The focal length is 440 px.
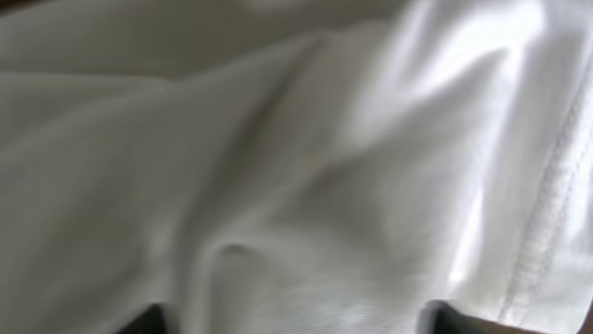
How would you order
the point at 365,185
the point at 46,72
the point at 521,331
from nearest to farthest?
the point at 46,72, the point at 365,185, the point at 521,331

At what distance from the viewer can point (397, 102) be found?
14.2cm

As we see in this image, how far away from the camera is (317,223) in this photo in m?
0.14

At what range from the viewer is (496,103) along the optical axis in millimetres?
150

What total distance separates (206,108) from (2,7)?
64mm

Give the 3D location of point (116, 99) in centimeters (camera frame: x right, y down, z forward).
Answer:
(-5.3, -2.0, 12.9)

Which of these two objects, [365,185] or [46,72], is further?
[365,185]

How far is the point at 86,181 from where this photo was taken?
0.13m

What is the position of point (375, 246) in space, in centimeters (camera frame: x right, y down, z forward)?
(2.7, 2.7, 15.0)

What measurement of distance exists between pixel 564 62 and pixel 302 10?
9.3 centimetres

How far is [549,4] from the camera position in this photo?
0.466 feet

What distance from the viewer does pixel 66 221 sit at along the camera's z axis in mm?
131

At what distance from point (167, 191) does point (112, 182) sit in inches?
0.65

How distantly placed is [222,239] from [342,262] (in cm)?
4.2

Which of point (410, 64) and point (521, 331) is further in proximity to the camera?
point (521, 331)

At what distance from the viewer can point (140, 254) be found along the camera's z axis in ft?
0.45

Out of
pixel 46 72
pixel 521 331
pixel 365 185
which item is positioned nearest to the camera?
pixel 46 72

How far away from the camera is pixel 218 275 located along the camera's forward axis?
0.473 ft

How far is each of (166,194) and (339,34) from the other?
74 mm

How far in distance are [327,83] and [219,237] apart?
0.06 meters

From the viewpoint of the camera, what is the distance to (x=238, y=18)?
135mm

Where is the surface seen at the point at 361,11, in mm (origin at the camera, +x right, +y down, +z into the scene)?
(20, -49, 137)

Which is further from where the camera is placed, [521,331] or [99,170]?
[521,331]
